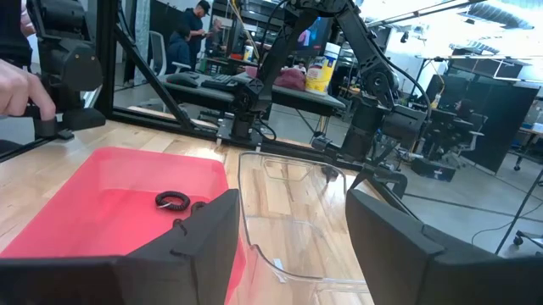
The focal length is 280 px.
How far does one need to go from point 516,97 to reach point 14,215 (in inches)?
229.92

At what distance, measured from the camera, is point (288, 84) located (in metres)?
1.127

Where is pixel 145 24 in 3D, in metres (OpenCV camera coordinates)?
(-1.677, -1.776, 3.725)

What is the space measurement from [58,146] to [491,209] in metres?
4.289

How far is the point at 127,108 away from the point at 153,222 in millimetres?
530

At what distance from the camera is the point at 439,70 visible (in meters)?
4.684

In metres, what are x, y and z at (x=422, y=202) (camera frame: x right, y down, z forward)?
(1.740, 0.532, 3.075)

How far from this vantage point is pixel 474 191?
3856 mm

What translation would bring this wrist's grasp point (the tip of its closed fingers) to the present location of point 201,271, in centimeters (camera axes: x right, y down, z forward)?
(-2.6, 0.8, -4.8)

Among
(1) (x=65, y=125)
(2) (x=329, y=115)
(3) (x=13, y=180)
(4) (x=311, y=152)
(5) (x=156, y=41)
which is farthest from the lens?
(5) (x=156, y=41)

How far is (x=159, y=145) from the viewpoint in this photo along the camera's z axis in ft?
2.085

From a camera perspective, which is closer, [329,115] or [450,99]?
[329,115]

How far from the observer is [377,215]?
0.082 metres

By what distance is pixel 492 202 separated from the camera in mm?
3635

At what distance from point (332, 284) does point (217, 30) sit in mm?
3944

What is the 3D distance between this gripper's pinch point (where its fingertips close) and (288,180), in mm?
518

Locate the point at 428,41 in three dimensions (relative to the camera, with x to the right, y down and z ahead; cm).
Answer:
(275.0, -195.1, 466.5)

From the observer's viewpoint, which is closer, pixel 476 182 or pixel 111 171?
pixel 111 171

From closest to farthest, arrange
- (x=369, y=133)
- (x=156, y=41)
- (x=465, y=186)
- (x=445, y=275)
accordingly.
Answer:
(x=445, y=275) → (x=369, y=133) → (x=156, y=41) → (x=465, y=186)

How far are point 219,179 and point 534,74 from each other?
578.7 centimetres

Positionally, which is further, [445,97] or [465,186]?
[445,97]

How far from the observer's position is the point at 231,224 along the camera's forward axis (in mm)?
86

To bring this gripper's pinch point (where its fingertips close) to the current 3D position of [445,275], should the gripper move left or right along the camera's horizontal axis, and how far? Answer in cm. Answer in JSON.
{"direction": "right", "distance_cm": 2.6}

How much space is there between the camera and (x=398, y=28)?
15.653 feet

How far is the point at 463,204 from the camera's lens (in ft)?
10.768

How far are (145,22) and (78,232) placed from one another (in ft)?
13.615

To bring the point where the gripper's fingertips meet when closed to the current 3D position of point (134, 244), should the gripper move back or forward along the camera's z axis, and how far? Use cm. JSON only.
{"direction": "forward", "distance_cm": 22.0}
